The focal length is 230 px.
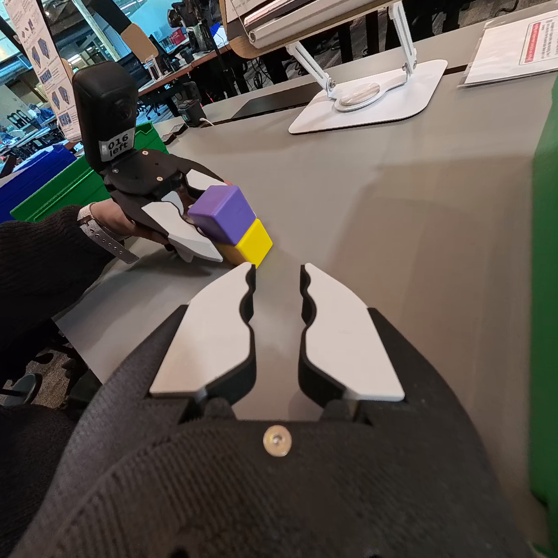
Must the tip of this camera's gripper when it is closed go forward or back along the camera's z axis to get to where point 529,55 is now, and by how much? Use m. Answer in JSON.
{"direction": "forward", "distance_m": 0.151}

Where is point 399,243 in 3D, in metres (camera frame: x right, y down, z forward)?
(0.111, -0.032, 0.215)

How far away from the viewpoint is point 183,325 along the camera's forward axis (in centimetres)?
8.4

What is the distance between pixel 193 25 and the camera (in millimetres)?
1751

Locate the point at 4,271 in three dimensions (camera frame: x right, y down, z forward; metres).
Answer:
(-0.332, -0.009, 0.283)

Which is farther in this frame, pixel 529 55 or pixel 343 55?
pixel 343 55

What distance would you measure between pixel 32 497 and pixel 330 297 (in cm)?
25.5

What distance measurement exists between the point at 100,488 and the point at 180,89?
306.4 centimetres

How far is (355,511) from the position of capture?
0.041m

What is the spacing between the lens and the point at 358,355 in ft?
0.247

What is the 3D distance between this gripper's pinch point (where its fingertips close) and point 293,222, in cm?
15.8

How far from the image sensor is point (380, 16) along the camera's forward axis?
291.7 centimetres

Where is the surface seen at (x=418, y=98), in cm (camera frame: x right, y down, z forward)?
(19.9, -25.7, 33.3)

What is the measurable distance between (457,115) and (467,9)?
333.3 centimetres

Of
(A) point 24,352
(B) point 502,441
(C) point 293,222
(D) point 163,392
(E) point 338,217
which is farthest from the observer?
(A) point 24,352

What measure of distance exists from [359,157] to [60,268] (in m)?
0.431

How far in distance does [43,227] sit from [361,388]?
418 mm

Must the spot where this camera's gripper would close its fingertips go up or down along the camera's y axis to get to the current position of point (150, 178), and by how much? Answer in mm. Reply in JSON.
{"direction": "up", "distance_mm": 99}

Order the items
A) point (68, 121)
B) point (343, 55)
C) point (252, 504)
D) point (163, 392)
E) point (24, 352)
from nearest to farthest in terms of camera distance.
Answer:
point (252, 504) < point (163, 392) < point (24, 352) < point (68, 121) < point (343, 55)

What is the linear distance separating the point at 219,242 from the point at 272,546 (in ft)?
0.760

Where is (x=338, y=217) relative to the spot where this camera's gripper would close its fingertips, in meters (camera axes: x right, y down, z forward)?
(0.067, -0.062, 0.118)

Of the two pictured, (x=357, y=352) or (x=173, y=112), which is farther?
(x=173, y=112)

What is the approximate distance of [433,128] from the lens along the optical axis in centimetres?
28.9

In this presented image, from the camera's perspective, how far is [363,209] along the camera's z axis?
0.842ft

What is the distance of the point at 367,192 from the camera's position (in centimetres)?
27.0

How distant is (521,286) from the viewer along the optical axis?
16.0cm

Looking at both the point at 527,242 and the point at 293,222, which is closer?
the point at 527,242
